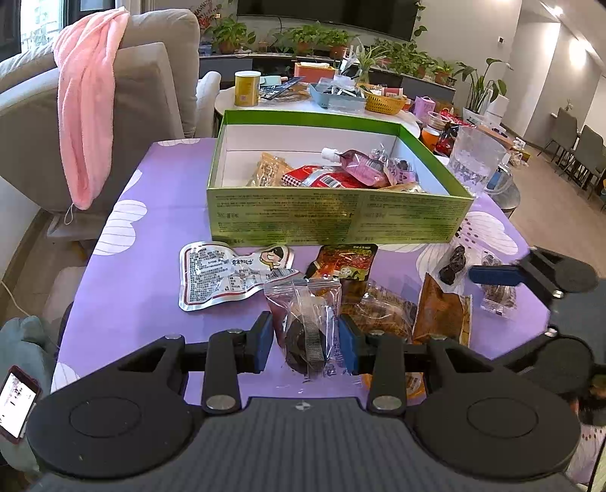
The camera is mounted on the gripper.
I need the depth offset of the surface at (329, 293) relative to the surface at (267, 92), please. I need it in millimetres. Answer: -725 mm
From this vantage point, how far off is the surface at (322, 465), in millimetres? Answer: 42 mm
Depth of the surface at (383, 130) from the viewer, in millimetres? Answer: 411 mm
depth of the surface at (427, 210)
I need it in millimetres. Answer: 272 mm
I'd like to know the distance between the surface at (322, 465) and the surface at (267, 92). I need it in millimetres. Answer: 1046 mm
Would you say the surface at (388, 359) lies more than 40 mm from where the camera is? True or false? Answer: true
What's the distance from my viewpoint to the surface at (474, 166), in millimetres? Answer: 363 mm
